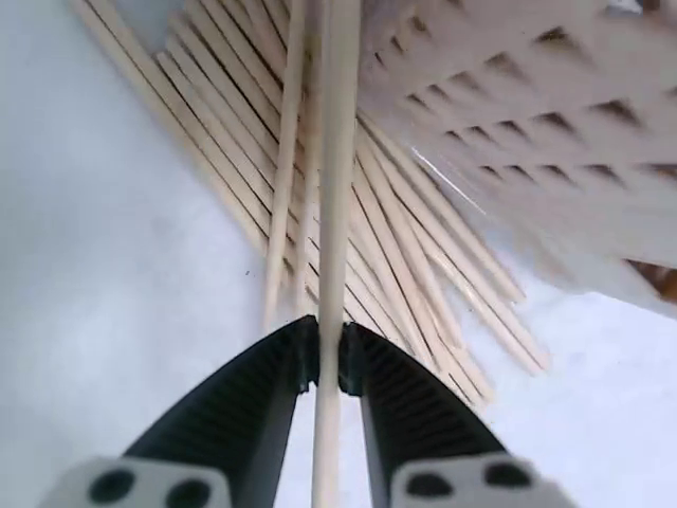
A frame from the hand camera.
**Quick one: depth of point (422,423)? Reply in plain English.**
The range from the camera to point (422,423) is 3.5 inches.

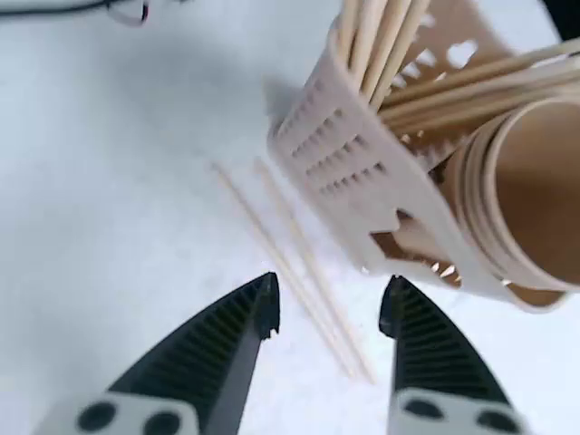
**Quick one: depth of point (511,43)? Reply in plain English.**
The range from the camera to point (511,43) is 15.7 inches.

